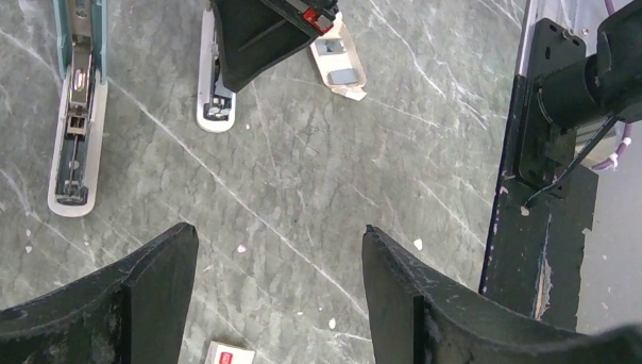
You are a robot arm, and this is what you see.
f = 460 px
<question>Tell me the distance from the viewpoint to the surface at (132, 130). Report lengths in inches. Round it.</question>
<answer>13 inches</answer>
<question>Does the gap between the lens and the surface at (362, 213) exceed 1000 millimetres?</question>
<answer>No</answer>
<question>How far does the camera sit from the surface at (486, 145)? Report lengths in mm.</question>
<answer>469 millimetres</answer>
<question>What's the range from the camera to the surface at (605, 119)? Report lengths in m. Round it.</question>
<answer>0.45 metres</answer>
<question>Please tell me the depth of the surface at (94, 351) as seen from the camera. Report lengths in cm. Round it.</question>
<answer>7 centimetres</answer>
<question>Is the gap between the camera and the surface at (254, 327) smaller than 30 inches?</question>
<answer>Yes</answer>
